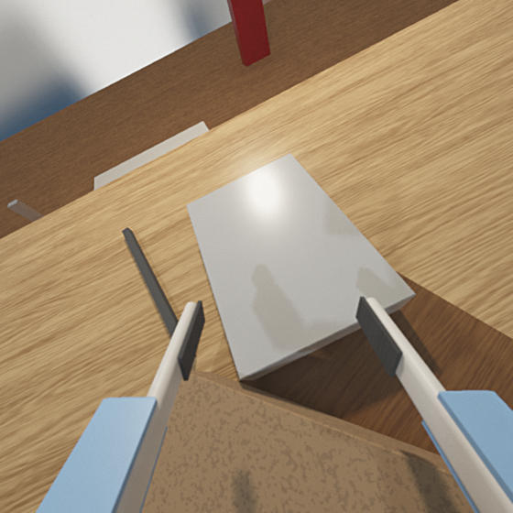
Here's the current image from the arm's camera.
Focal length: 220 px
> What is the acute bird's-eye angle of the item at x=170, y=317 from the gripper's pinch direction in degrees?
54 deg
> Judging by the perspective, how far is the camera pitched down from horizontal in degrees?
57 deg
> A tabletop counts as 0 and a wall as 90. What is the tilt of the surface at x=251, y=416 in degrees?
0 deg
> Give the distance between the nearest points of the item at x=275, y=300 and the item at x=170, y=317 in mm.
45 mm
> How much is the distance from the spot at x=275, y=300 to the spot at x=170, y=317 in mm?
119 mm
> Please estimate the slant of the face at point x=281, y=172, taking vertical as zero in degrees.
90 deg
